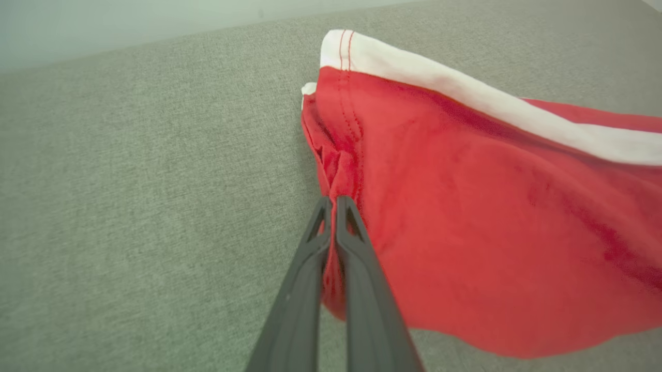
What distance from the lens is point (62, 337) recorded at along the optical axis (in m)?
0.11

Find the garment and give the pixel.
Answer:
[491,217]

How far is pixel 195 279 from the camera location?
0.404 feet

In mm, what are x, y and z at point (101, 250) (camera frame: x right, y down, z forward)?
(-117, 27, 123)

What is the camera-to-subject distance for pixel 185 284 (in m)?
0.12

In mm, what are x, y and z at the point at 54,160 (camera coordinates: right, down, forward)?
(-166, -22, 142)

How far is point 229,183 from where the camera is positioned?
147 millimetres

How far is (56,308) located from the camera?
0.363 ft

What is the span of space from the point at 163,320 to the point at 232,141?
10.6 centimetres

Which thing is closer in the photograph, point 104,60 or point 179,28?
point 104,60

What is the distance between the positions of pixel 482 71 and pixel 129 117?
0.897 ft

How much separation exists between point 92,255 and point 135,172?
0.05 metres

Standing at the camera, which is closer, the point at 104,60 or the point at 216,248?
the point at 216,248

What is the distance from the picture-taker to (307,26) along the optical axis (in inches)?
8.84

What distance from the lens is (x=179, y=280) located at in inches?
4.81

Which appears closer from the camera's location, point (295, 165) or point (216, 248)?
point (216, 248)

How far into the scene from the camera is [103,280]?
118 millimetres

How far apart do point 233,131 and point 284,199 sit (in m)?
0.06
